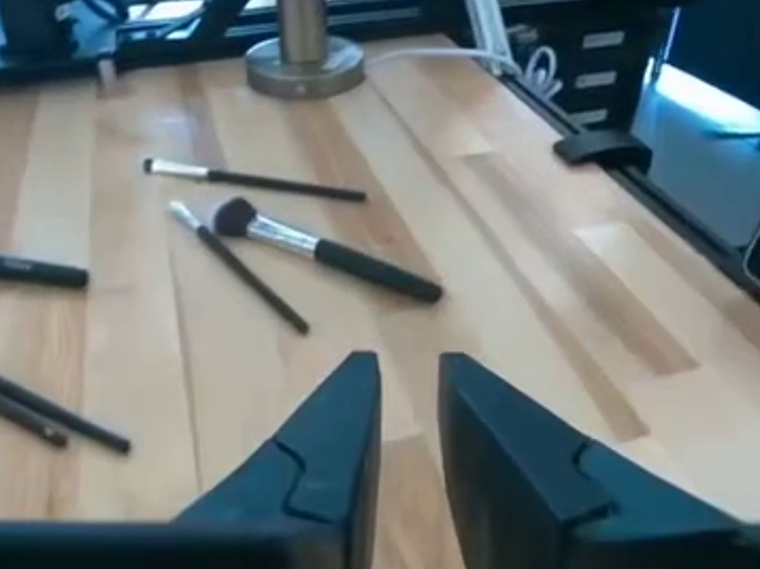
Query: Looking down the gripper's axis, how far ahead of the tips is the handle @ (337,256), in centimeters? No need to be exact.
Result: 24
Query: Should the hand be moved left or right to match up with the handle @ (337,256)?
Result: left
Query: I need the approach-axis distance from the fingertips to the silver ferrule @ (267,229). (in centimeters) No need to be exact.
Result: 27
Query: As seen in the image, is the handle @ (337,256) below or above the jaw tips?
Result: above
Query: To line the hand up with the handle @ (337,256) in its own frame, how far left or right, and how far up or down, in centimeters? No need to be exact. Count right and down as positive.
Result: (-2, 6)
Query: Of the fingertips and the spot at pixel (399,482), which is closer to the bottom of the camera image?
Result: the spot at pixel (399,482)
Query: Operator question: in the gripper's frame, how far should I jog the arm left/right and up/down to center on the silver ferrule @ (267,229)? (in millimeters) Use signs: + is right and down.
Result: (-57, 55)
